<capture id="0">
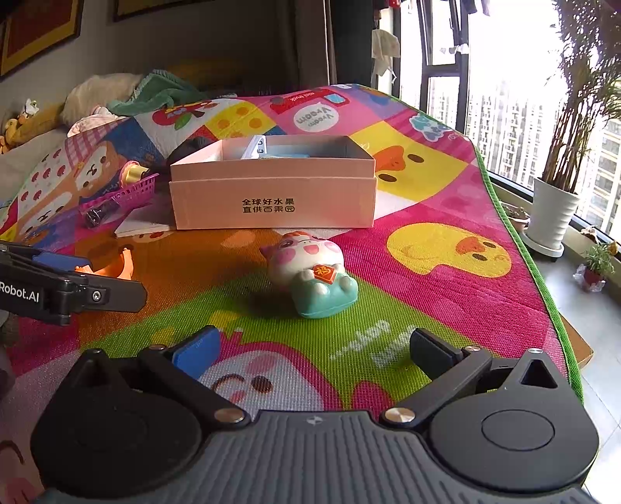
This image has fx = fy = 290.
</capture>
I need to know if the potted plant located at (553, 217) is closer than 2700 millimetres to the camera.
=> yes
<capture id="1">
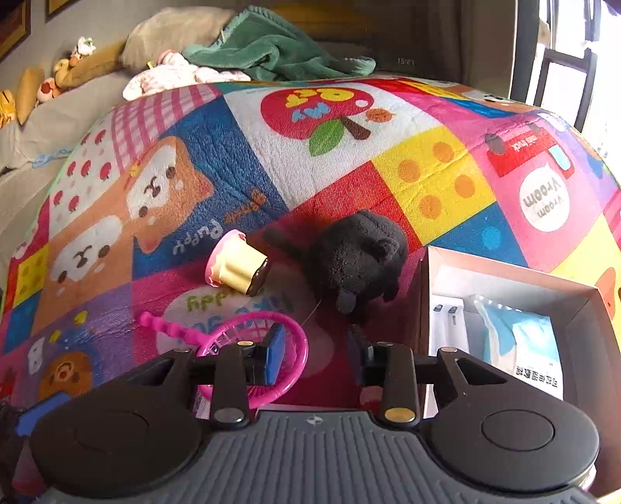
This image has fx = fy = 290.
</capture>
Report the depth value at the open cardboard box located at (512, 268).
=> about 199 millimetres
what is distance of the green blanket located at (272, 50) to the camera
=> about 594 millimetres
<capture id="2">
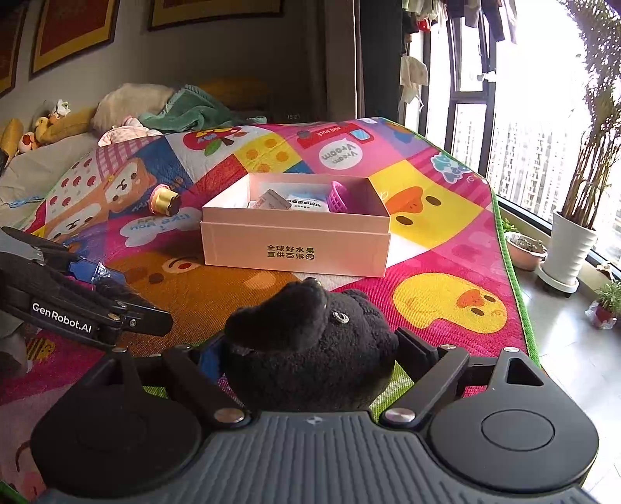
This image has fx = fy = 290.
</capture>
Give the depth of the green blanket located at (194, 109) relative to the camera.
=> about 906 millimetres
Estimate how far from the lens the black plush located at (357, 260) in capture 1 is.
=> about 211 millimetres
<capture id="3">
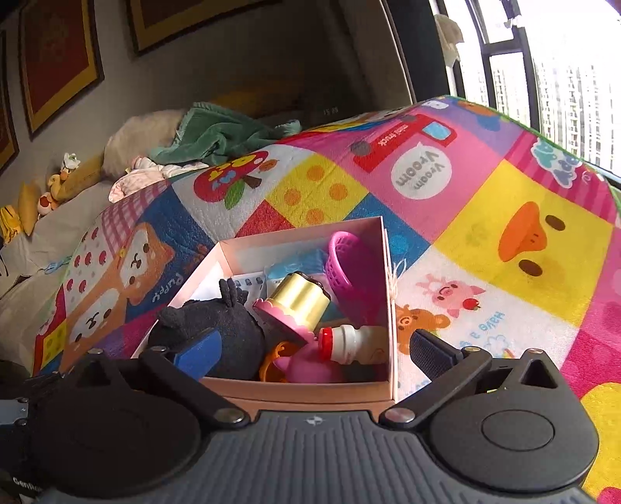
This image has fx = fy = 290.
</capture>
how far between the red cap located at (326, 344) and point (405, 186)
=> about 244 millimetres
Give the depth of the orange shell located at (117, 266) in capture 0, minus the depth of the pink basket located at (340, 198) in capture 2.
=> -215 millimetres
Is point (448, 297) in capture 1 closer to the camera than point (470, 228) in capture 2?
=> yes
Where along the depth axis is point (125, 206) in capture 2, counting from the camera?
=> about 507 millimetres
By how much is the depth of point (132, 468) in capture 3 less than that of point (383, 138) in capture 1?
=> 233 millimetres
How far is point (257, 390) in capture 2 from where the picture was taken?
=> about 99 millimetres
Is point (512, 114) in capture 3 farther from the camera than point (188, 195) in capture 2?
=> yes
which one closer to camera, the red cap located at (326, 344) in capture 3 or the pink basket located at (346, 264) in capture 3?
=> the red cap
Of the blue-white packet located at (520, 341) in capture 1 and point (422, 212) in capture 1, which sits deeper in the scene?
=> point (422, 212) in capture 1
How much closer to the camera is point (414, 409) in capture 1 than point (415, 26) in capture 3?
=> 595 millimetres
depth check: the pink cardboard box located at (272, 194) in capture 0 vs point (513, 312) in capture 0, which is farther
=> the pink cardboard box located at (272, 194) in capture 0
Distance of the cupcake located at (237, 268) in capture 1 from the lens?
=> about 236 millimetres
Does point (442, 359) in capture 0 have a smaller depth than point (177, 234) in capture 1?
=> yes
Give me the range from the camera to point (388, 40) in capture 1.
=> about 631 millimetres
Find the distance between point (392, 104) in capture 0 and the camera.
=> about 561 millimetres
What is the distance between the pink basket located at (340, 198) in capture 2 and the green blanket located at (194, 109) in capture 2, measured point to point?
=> about 854 millimetres
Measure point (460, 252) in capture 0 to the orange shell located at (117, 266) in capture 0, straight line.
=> about 290 millimetres
